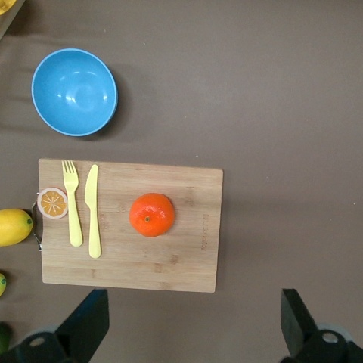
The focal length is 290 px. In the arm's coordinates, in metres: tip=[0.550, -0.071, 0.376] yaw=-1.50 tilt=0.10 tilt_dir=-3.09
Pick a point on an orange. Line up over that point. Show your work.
Orange: pixel (151, 214)
Where the gripper would land: (209, 180)
Offset right in the picture ≈ -0.093 m
Offset up in the picture ≈ -0.044 m
Picture right, in the arm's axes = (cos(yaw), sin(yaw)) = (cos(-1.50), sin(-1.50)) = (0.071, -0.997)
Picture up, in the arm's axes = (-sin(yaw), cos(yaw)) = (0.997, 0.071)
Move = offset right * picture right + offset up * picture up = -0.093 * (0.071, -0.997) + (-0.044) * (0.997, 0.071) = (-0.050, 0.090) m
Target = tip + move = (0.550, -0.071) + (-0.050, 0.090) = (0.500, 0.019) m
Length of the move = sqrt((-0.050)^2 + 0.090^2) = 0.103 m
Lined up already (within 0.02 m)? 0.103 >= 0.02, so no
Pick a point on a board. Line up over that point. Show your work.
Board: pixel (188, 250)
Where the gripper would land: (209, 180)
Offset right in the picture ≈ -0.040 m
Offset up in the picture ≈ -0.131 m
Picture right, in the arm's axes = (cos(yaw), sin(yaw)) = (cos(-1.50), sin(-1.50)) = (0.071, -0.997)
Picture up, in the arm's axes = (-sin(yaw), cos(yaw)) = (0.997, 0.071)
Move = offset right * picture right + offset up * picture up = -0.040 * (0.071, -0.997) + (-0.131) * (0.997, 0.071) = (-0.133, 0.031) m
Target = tip + move = (0.550, -0.071) + (-0.133, 0.031) = (0.417, -0.040) m
Length of the move = sqrt((-0.133)^2 + 0.031^2) = 0.137 m
Lined up already (within 0.02 m)? 0.137 >= 0.02, so no
